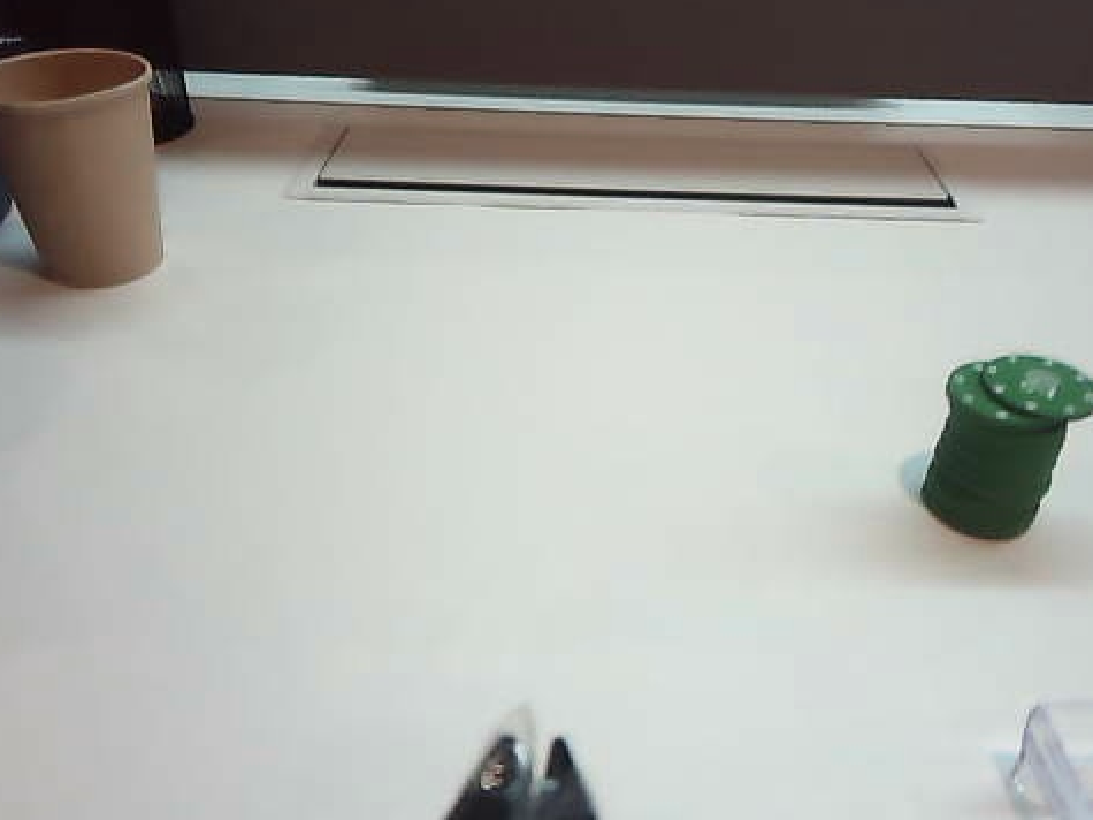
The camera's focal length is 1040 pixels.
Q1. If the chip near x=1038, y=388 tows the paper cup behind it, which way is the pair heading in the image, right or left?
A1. Right

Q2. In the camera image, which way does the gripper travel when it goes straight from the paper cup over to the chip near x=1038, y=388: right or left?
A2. Right

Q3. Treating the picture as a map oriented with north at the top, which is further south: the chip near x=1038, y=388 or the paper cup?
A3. The chip

